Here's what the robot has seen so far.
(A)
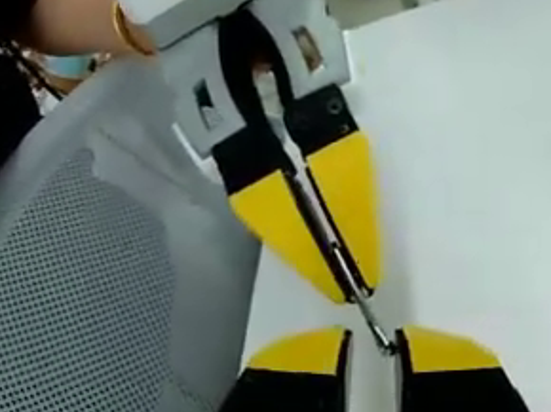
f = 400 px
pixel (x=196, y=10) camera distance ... 14.9 cm
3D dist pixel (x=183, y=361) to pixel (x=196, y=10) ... 23.4 cm
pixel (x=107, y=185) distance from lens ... 29.4 cm
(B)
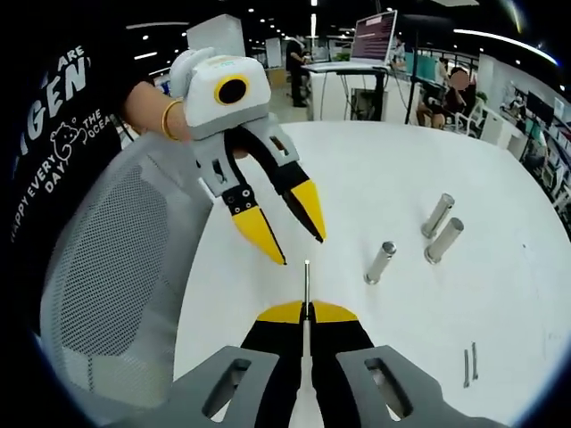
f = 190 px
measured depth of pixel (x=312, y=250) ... 22.2 cm
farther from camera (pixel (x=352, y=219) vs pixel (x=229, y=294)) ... Pixel (x=352, y=219)
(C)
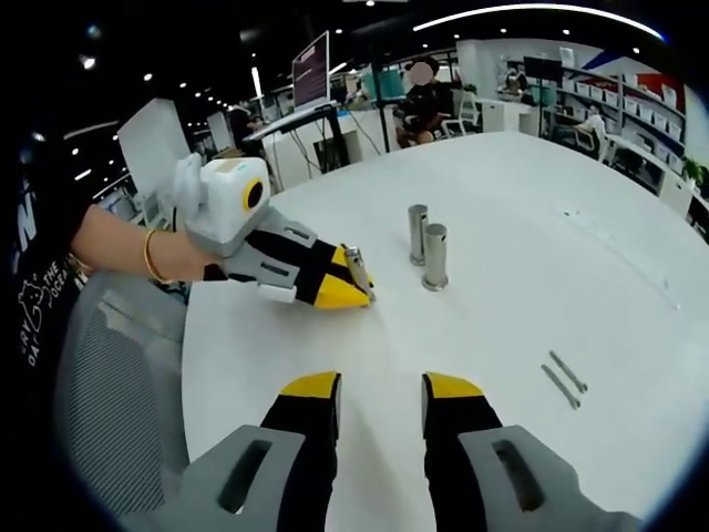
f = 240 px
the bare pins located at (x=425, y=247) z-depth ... 20.2 cm
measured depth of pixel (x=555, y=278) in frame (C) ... 20.0 cm
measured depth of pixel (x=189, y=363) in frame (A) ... 28.0 cm
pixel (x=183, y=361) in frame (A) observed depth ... 27.8 cm
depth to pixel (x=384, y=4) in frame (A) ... 281.2 cm
